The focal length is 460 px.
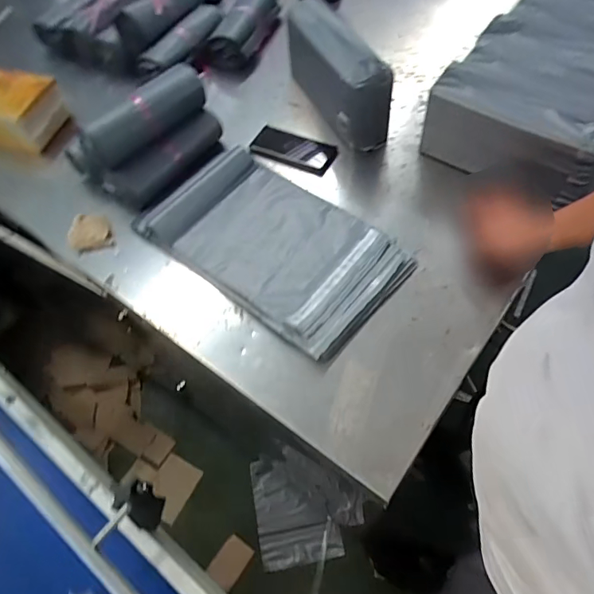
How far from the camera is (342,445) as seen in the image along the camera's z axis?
2.028 feet

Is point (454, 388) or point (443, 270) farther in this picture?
point (443, 270)

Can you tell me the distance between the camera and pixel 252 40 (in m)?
1.16

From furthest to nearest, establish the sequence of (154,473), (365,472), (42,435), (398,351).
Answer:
1. (154,473)
2. (42,435)
3. (398,351)
4. (365,472)

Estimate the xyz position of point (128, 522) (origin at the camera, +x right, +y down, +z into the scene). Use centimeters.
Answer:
(-25.8, 34.6, 71.0)

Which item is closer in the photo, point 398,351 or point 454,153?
point 398,351

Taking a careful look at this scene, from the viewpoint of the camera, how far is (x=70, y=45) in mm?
1178

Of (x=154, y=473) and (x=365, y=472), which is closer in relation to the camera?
(x=365, y=472)

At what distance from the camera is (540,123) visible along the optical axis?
718 millimetres

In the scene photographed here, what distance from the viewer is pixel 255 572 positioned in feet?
4.16

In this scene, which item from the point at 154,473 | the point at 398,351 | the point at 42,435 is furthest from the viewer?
the point at 154,473

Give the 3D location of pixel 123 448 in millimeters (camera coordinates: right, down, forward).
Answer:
(-554, 483, 1472)

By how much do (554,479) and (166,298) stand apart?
2.001ft

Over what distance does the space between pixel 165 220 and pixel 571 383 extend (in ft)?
2.18

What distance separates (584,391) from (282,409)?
1.411ft

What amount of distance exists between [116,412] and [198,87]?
110.4 centimetres

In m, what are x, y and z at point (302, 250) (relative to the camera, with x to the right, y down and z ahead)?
(0.010, -0.078, 0.777)

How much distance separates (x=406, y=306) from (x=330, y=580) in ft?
3.06

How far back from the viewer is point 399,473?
1.941 ft

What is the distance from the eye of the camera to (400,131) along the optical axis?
923 millimetres

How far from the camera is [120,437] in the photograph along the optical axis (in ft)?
4.91

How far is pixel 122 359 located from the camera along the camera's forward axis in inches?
63.40

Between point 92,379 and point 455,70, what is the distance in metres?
1.44
